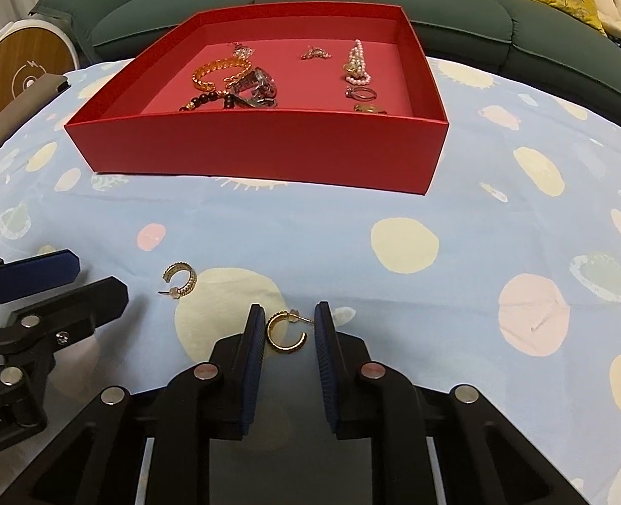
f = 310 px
Query: Estimate how far from the lens the spot at pixel (118, 56) is.
Result: 80.6 cm
Query: Find out if the spot at pixel (23, 181) is farther than 10 cm from the camera
(Y/N)
Result: Y
Query: Verify: the spot at pixel (29, 285) has smaller depth from the camera than the spot at pixel (242, 14). (Y/N)
Result: Y
Query: From the viewpoint of this shot, is the spot at pixel (290, 314) under 10 cm away? (Y/N)
Result: N
Query: how far away is the spot at pixel (333, 295) from the camera in this shot
Result: 13.7 cm
